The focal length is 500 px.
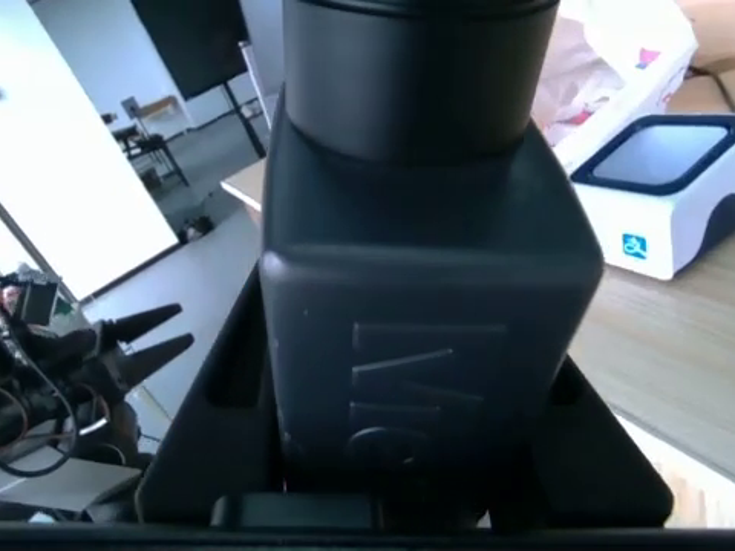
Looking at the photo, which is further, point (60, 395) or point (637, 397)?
point (60, 395)

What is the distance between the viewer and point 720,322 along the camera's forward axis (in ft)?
1.020

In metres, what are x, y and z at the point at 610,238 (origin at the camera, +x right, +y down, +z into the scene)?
(0.172, -0.027, 0.371)

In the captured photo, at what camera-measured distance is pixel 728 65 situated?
59.4 centimetres

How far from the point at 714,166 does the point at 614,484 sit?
34.8cm

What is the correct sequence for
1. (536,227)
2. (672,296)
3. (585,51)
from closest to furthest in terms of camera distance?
(536,227) < (672,296) < (585,51)

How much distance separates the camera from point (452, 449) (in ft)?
0.239

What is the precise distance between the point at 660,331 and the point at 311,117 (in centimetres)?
32.5

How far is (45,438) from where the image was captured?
39.9 cm

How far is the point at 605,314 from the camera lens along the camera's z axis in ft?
1.157

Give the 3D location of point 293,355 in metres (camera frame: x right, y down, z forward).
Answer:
(-0.009, 0.010, 0.060)

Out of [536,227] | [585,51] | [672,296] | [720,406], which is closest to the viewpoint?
[536,227]

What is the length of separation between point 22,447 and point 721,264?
0.534m

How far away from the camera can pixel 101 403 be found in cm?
42.3

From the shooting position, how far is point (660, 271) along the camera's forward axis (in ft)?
1.156

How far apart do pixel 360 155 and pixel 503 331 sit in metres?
0.027

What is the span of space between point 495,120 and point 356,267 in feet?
0.082

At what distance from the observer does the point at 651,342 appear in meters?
0.319

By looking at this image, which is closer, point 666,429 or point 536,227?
point 536,227

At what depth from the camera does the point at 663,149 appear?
0.376 meters

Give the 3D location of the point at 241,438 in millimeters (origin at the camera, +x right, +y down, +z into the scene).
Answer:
(-19, 24, 73)

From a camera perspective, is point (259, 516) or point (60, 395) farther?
point (60, 395)
